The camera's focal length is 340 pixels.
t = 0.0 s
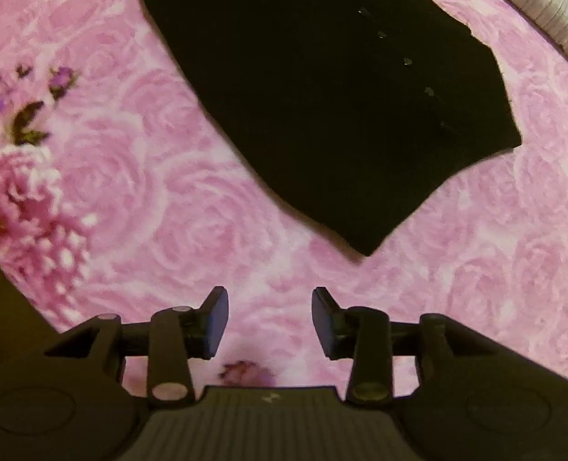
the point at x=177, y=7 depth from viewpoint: 331 mm
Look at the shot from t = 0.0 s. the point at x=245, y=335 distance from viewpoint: 299 mm
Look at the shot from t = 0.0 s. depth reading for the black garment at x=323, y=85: 339 mm
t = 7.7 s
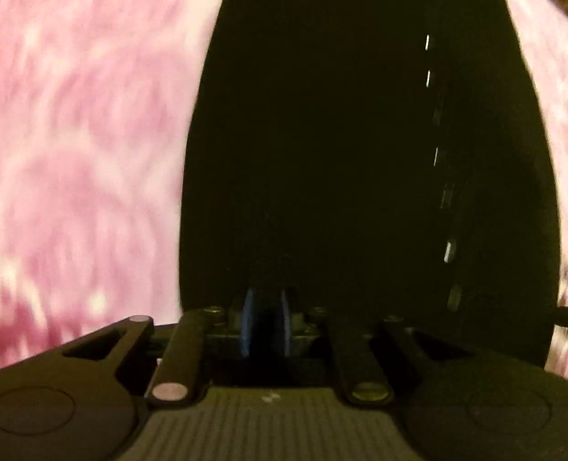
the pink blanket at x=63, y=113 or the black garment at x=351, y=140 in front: The pink blanket
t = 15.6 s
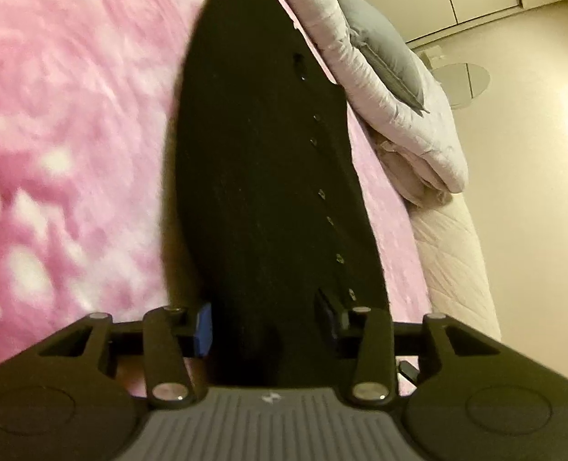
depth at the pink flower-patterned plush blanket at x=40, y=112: 99 mm
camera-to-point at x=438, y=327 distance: 87 mm
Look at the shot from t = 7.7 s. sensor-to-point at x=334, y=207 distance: 231 mm
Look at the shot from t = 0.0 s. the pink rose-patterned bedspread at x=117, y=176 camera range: 304 mm
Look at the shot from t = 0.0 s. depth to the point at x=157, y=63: 336 mm
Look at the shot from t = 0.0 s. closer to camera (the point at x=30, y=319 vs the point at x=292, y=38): The point at x=30, y=319
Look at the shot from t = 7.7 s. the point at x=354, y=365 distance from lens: 76 mm
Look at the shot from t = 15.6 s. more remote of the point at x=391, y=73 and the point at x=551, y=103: The point at x=551, y=103
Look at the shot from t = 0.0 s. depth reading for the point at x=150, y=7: 327 mm
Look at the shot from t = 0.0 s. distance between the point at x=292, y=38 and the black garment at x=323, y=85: 71 mm
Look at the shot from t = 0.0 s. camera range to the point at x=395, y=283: 330 mm
